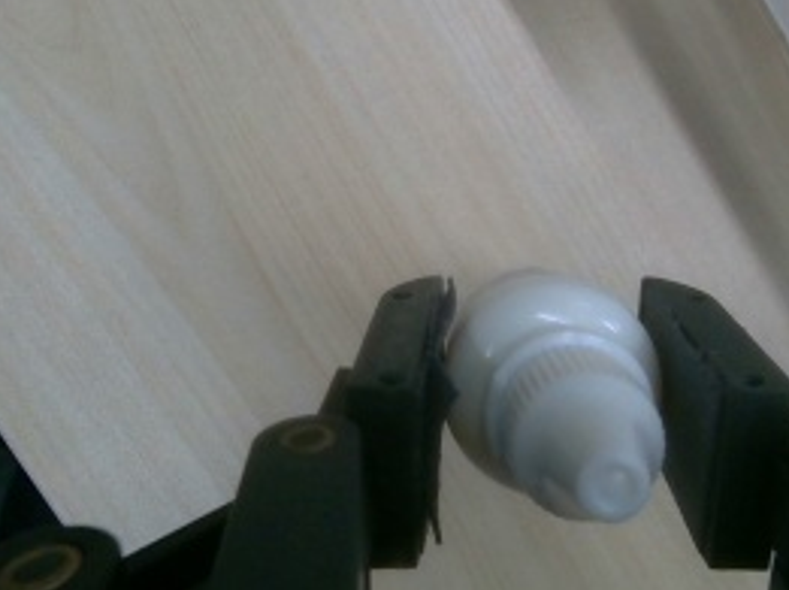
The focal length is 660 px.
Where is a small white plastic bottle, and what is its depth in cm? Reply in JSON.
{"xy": [554, 391], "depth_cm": 7.7}
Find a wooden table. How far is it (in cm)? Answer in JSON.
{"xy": [143, 149], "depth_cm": 15.5}
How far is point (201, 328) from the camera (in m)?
0.157
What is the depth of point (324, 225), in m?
0.159
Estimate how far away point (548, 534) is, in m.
0.167
